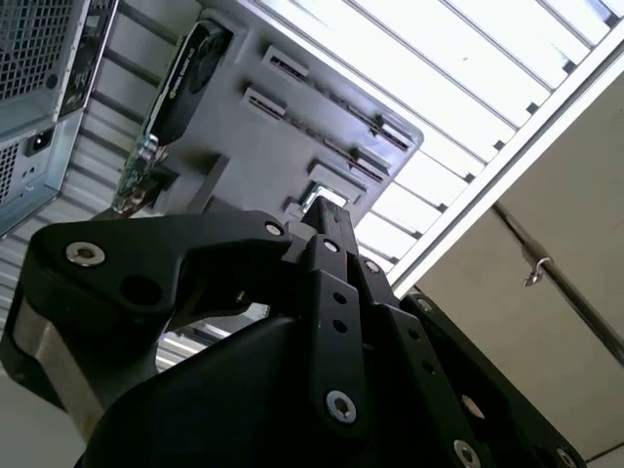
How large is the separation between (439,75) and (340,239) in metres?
0.257

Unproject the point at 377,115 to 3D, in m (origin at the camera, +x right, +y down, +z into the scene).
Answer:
(0.059, -0.104, 0.340)

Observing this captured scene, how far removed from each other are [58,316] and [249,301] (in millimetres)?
50

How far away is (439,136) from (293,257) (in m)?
0.289

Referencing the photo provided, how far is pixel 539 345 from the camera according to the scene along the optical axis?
64.61 inches

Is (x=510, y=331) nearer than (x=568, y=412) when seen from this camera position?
Yes

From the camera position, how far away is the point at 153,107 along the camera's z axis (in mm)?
265

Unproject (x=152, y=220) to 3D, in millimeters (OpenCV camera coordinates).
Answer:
(-36, -3, 88)

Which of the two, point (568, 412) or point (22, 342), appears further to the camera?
point (568, 412)

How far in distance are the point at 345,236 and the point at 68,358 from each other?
94 millimetres

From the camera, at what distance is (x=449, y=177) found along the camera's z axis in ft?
1.239

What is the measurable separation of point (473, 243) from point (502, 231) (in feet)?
0.340

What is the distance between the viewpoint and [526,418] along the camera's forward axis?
0.276ft

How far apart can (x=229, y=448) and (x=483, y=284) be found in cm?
155.7

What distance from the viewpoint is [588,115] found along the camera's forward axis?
43.90 inches

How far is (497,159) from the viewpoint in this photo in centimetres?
36.9

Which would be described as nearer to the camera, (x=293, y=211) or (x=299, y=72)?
(x=299, y=72)

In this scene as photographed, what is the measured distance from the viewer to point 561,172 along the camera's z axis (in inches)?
47.47

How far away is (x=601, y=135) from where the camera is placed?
114.6 centimetres

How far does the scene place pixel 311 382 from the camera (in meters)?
0.064

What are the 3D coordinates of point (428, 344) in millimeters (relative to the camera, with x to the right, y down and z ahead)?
(28, 26, 91)

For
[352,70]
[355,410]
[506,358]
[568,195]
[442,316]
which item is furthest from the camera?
[506,358]

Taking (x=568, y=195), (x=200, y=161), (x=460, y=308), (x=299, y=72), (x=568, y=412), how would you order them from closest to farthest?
(x=299, y=72), (x=200, y=161), (x=568, y=195), (x=460, y=308), (x=568, y=412)
